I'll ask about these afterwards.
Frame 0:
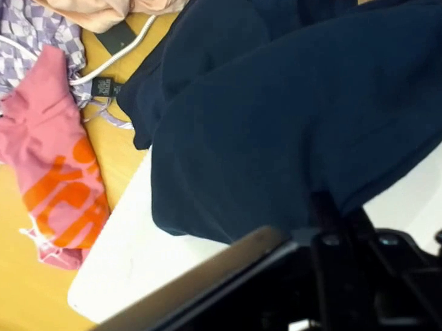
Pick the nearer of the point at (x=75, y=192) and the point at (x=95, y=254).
The point at (x=95, y=254).
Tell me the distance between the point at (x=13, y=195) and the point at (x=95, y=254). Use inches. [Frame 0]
9.0 inches.
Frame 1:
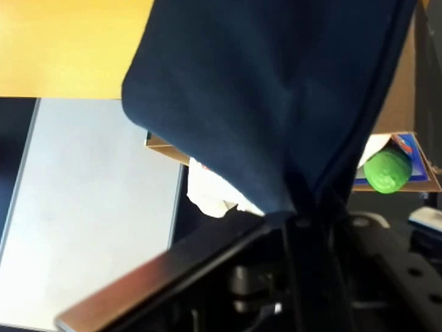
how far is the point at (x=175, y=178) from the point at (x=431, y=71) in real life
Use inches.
85.0 inches.
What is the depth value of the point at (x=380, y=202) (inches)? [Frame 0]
14.7 inches.
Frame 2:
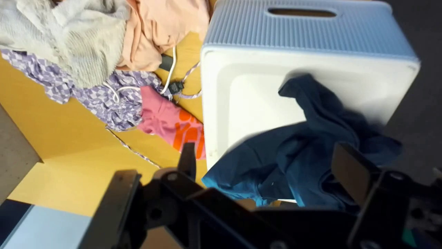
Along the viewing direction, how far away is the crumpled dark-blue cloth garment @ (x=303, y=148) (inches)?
15.8 inches.
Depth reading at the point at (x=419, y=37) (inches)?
44.0 inches.
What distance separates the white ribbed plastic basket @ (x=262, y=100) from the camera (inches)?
14.9 inches.
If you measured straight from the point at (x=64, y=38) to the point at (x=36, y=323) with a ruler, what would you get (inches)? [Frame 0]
15.8 inches.
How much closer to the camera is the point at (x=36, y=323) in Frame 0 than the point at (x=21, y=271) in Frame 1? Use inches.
86.9 inches.
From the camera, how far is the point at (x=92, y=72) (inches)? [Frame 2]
19.5 inches.
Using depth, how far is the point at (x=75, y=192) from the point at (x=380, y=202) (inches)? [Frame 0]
14.0 inches.
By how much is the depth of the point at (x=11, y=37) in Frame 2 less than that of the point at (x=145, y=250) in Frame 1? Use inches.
86.3 inches.
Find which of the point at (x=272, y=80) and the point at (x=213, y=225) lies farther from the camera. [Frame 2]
The point at (x=272, y=80).
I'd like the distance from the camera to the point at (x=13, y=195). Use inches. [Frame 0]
23.7 inches.
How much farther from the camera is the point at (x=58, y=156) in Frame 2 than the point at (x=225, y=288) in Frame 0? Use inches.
32.2 inches.
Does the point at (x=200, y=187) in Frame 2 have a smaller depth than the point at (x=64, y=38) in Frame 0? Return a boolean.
True
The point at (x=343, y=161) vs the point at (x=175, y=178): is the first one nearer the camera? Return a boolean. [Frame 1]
True
